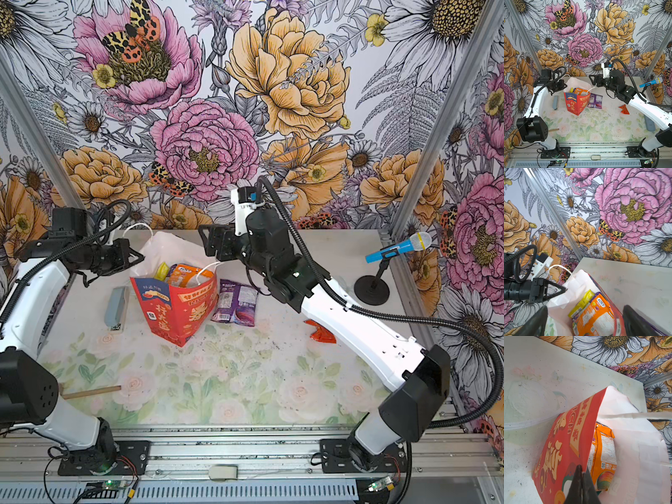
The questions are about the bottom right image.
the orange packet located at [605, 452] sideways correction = right by 5.6 centimeters
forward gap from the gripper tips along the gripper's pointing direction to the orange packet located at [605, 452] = 10.4 centimeters
